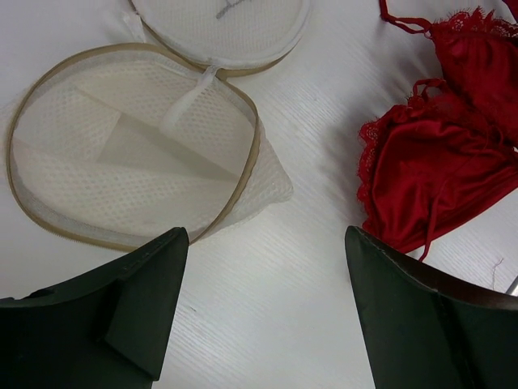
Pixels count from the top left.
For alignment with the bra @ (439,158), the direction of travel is right.
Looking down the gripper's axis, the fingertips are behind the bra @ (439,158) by 132 mm.
